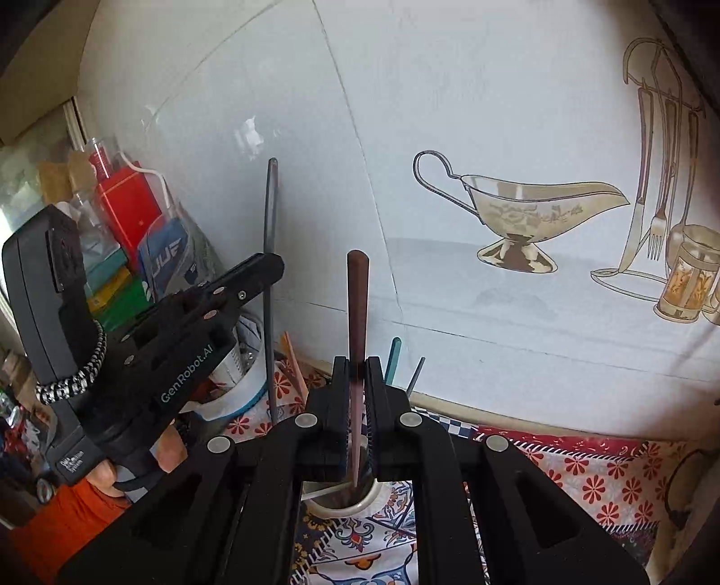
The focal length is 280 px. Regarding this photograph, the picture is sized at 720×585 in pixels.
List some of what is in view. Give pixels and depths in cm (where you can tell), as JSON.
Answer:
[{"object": "white cup", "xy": [346, 501], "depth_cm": 22.5}, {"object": "patterned cloth", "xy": [608, 478]}, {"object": "white container", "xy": [242, 390], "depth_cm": 36.4}, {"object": "grey stick", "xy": [417, 372], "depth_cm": 31.1}, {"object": "gravy-boat decal", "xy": [523, 216], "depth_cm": 13.8}, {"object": "teal stick", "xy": [392, 356]}]

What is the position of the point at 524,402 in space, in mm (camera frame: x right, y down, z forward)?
(187, 114, 244)

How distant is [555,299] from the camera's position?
6.20 inches

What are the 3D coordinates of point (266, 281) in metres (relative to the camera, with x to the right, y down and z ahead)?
(-0.052, -0.009, 0.162)

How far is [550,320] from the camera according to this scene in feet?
0.558

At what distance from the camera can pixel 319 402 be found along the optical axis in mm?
89

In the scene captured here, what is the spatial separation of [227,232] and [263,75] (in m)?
0.214

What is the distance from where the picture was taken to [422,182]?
6.34 inches

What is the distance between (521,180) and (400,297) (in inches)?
5.72

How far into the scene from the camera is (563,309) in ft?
0.518

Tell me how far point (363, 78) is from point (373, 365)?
0.159 m

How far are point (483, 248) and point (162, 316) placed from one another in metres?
0.213

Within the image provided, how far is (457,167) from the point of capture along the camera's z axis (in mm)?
142

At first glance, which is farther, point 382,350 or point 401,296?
point 382,350

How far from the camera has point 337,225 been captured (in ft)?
0.739

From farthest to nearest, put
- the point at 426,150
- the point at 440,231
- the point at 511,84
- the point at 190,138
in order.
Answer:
the point at 190,138, the point at 440,231, the point at 426,150, the point at 511,84

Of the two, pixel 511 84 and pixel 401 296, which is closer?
pixel 511 84

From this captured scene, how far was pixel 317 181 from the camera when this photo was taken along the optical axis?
20.3 cm
